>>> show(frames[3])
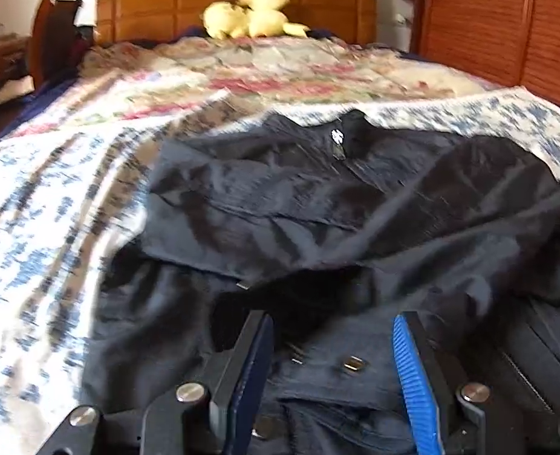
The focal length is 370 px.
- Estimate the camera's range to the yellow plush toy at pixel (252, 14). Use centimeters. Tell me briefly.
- 149.3 centimeters from the camera.
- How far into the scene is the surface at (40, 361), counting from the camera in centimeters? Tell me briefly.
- 21.2 centimeters or so.
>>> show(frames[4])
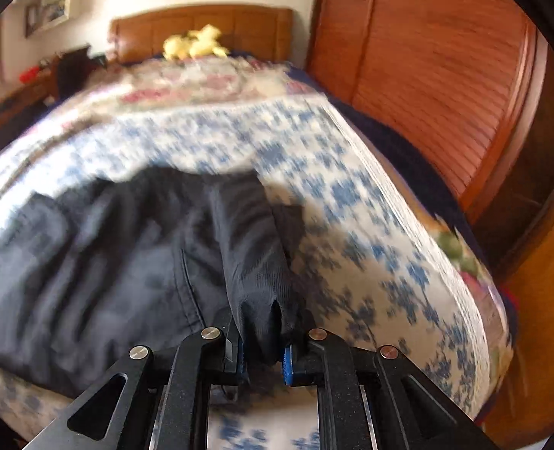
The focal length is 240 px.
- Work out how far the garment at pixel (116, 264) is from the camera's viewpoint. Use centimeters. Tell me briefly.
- The camera is 17.6 centimeters from the garment at pixel (116, 264).
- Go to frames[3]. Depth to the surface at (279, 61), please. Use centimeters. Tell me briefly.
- The camera is 132.2 centimeters from the surface at (279, 61).
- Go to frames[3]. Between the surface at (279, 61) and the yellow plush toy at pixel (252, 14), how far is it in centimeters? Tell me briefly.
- roughly 39.7 centimeters
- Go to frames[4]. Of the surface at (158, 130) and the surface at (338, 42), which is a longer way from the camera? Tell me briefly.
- The more distant is the surface at (338, 42).
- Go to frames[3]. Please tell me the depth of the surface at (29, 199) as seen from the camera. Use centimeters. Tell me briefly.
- That's 40.6 centimeters.
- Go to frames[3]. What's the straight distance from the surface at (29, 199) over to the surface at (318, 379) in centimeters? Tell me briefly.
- 43.4 centimeters or so.
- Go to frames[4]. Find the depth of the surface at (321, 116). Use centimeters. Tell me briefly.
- Roughly 55.2 centimeters from the viewpoint.
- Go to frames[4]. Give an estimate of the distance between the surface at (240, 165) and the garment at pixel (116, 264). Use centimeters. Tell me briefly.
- They're about 30.0 centimeters apart.
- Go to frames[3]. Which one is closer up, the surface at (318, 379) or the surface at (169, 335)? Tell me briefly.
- It looks like the surface at (318, 379) is nearer.
